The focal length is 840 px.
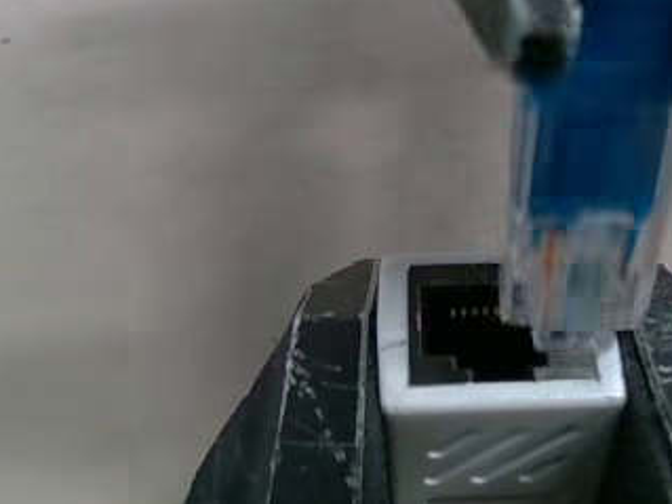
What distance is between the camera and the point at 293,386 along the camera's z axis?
0.227 feet

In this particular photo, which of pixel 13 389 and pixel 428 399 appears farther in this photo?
pixel 13 389

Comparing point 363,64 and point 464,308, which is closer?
point 464,308

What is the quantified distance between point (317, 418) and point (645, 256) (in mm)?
28

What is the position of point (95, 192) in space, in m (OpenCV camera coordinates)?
(-0.035, -0.009, 0.126)

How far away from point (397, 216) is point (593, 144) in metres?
0.061

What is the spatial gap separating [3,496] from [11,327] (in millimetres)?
24

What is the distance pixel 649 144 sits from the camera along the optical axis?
0.185 ft

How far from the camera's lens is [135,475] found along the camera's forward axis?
9.4cm

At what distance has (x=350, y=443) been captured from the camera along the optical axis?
0.063 meters

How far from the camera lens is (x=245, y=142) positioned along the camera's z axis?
0.129 metres

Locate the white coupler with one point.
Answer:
[491,441]

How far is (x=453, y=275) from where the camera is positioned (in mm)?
78

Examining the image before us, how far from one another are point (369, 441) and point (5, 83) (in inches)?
4.43

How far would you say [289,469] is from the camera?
0.062 metres

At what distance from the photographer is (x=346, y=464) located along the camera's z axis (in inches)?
2.43

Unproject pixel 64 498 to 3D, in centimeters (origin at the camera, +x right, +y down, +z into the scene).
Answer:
(-3.0, 2.7, 9.4)
